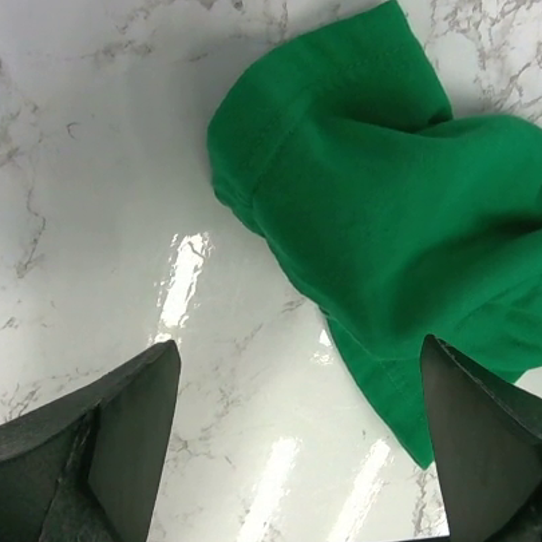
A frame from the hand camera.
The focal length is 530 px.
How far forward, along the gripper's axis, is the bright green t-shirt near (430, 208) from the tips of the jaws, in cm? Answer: 5.5 centimetres
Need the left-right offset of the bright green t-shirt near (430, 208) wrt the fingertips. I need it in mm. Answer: right by 45 millimetres
